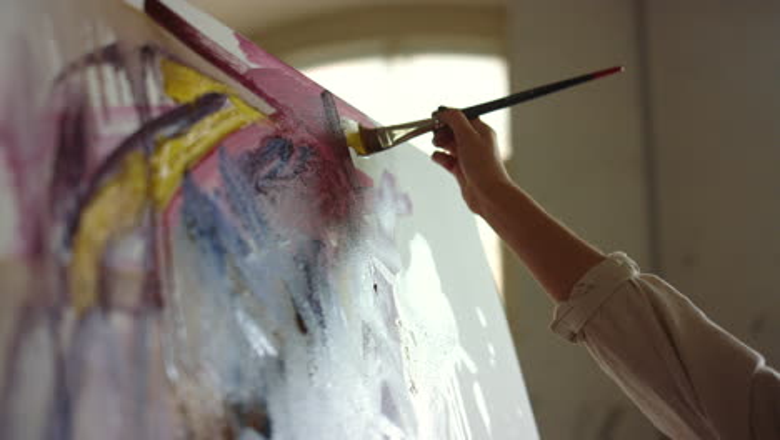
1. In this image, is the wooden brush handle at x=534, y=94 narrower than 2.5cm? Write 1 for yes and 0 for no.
1
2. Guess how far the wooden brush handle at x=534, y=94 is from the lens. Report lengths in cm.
~110.8cm.
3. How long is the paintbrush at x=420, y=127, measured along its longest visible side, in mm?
~278mm.
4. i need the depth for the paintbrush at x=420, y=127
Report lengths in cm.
~110.9cm.
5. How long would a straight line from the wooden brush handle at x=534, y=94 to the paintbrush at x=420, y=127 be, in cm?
~11.5cm.
